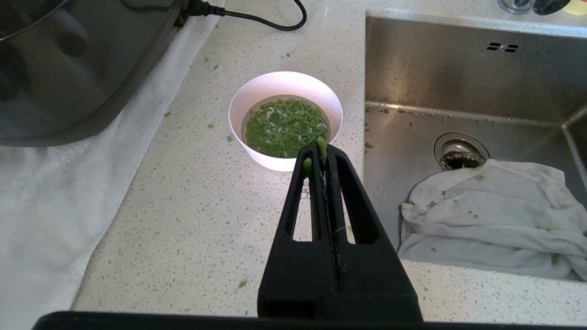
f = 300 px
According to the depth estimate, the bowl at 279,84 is 32.1cm from the camera.
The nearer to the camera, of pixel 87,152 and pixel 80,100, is pixel 80,100.
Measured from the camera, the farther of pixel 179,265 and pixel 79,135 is pixel 179,265.
